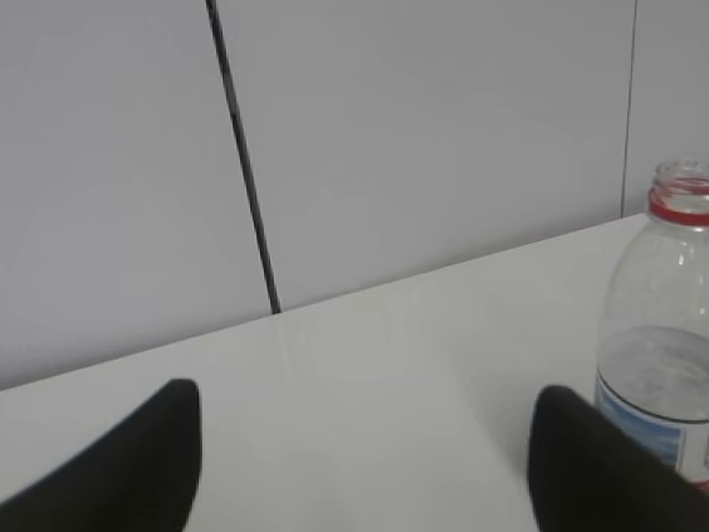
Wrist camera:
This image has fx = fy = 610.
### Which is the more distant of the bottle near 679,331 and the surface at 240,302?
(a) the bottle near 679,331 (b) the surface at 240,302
(b)

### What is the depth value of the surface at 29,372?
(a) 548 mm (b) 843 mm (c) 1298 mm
(a)

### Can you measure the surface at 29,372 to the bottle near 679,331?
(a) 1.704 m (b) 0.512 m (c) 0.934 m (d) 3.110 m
(b)

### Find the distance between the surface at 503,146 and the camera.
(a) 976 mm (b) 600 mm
(b)

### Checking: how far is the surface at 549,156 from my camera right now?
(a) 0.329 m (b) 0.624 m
(b)

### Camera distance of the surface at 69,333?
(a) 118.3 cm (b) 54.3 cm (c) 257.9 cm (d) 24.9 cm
(b)

